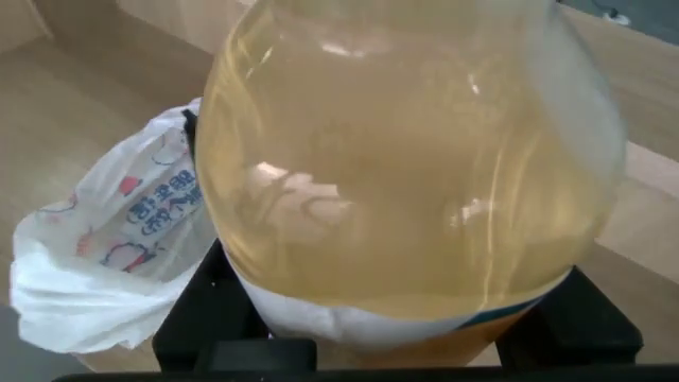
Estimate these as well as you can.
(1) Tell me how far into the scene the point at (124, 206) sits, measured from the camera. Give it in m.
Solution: About 0.438 metres
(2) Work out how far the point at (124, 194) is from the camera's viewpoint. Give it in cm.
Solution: About 44.3 centimetres
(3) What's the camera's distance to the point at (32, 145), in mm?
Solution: About 476 millimetres
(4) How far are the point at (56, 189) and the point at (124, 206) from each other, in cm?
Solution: About 9.4 centimetres
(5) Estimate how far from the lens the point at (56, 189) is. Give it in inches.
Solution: About 17.4 inches
